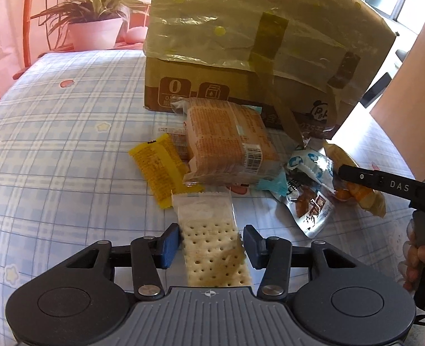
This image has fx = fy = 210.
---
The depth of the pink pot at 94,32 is 36 cm.
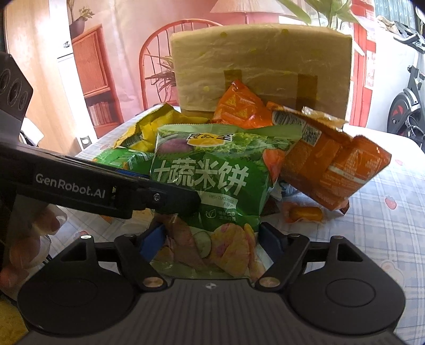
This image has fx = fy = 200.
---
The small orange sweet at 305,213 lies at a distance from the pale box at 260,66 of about 20 cm.
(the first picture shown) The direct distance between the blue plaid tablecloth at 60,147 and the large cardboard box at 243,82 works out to 21 cm.
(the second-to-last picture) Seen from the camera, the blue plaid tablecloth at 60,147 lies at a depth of 18 cm.
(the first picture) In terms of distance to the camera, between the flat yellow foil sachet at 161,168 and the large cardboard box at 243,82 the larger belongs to the large cardboard box.
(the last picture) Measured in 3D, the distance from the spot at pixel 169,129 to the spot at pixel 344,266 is 15 cm.
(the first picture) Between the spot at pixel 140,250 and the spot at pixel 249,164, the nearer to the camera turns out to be the spot at pixel 140,250.
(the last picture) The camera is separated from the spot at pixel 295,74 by 23 cm.
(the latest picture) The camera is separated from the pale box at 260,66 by 24 cm.
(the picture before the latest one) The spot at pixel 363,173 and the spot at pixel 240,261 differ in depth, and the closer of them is the spot at pixel 240,261.
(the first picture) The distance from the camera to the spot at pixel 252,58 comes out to 19 cm.
